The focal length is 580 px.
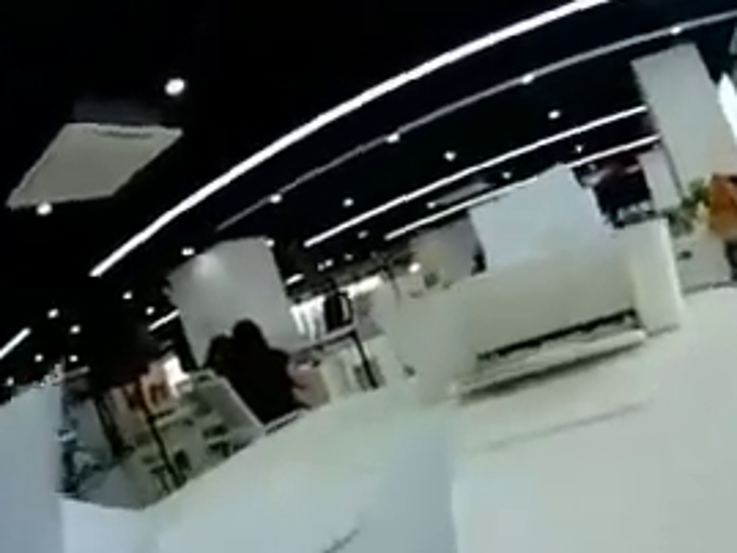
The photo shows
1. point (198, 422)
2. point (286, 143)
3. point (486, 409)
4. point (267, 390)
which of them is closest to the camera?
point (486, 409)

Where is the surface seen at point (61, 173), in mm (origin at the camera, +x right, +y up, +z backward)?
(-1961, 738, -3306)

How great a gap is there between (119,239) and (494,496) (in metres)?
5.438

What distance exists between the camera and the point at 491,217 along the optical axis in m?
1.079

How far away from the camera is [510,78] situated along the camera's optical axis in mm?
5142

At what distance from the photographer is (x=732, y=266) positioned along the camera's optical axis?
9.023 feet

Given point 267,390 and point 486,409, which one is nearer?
point 486,409

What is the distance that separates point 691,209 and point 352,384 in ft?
8.175

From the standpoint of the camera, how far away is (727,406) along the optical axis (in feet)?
1.156

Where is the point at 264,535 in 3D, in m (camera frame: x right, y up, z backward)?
(-0.098, -0.224, -0.470)

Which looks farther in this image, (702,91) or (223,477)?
(702,91)

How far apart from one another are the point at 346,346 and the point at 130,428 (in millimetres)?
2175

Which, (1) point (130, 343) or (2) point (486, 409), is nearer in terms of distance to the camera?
(2) point (486, 409)

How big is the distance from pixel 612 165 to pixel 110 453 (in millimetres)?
5663

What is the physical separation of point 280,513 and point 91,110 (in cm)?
320.8

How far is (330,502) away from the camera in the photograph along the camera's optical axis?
1.657 ft

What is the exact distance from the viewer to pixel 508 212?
1064 mm

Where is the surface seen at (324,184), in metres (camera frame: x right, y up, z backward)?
(-0.466, 0.964, -5.989)

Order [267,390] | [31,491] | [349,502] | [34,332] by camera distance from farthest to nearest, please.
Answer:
[34,332]
[267,390]
[349,502]
[31,491]

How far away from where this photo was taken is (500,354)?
82.9cm

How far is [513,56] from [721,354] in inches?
194.32

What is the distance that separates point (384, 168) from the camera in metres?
5.921

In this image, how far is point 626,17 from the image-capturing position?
448.0 cm
